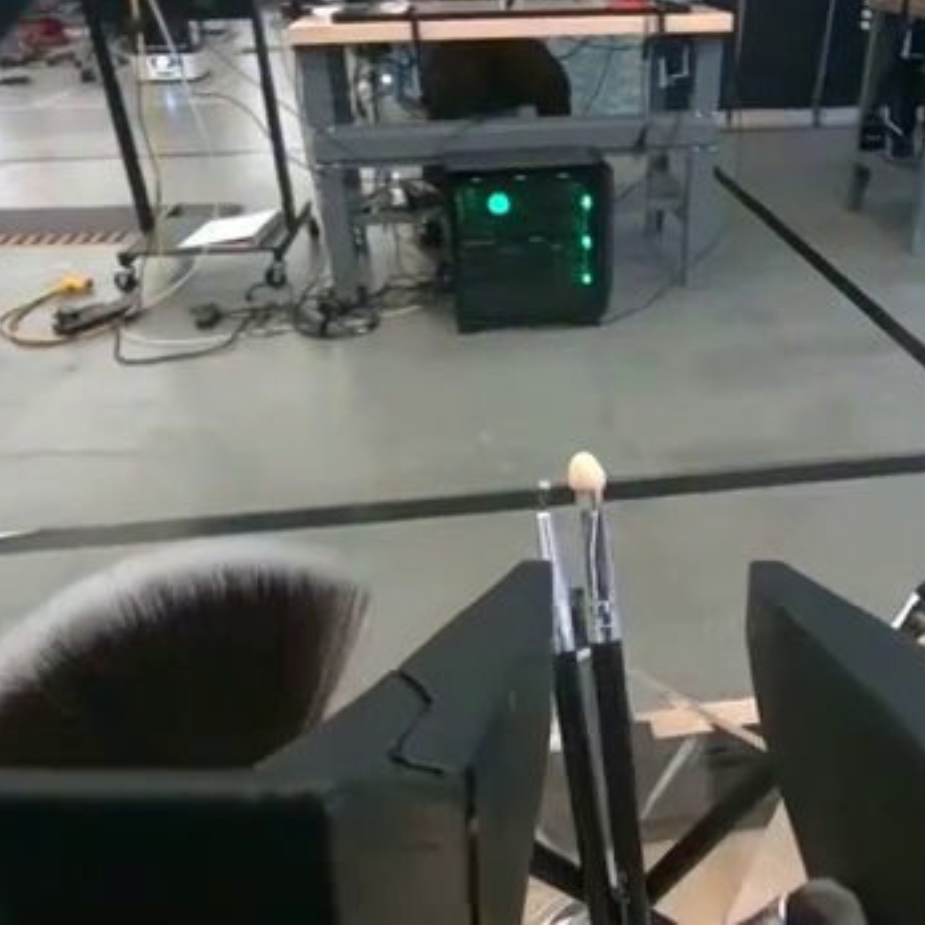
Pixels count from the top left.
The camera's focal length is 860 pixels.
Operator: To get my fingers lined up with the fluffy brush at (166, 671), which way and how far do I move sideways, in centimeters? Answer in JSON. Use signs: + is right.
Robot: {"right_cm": -6.7}
